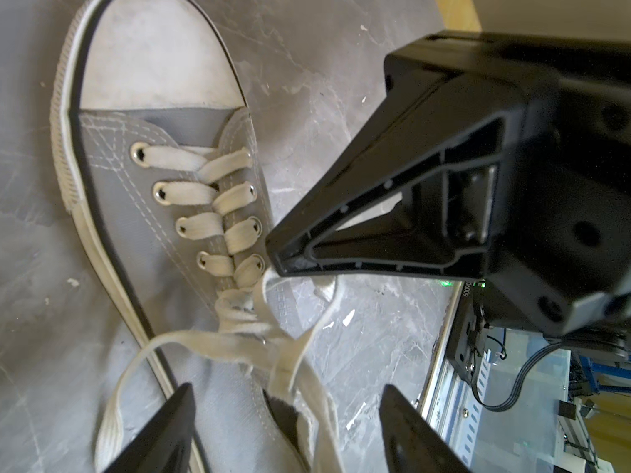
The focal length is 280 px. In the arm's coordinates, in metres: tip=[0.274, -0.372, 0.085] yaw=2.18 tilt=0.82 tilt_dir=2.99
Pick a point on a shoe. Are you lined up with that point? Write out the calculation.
Shoe: at (163, 188)
Where the gripper would land if lowered vertically: (223, 362)
Offset right in the image ≈ -0.030 m
Offset up in the image ≈ 0.074 m
Image right, in the arm's axes = (cos(yaw), sin(yaw)) = (cos(2.18), sin(2.18)) = (-0.572, 0.820)
Image up, in the arm's axes = (-sin(yaw), cos(yaw)) = (-0.820, -0.572)
Move = offset right * image right + offset up * image up = -0.030 * (-0.572, 0.820) + 0.074 * (-0.820, -0.572) = (-0.044, -0.067) m
Target = tip + move = (0.274, -0.372) + (-0.044, -0.067) = (0.230, -0.439) m
Distance to move = sqrt((-0.044)^2 + (-0.067)^2) = 0.080 m
Lined up (within 0.02 m)? 0.080 >= 0.02, so no
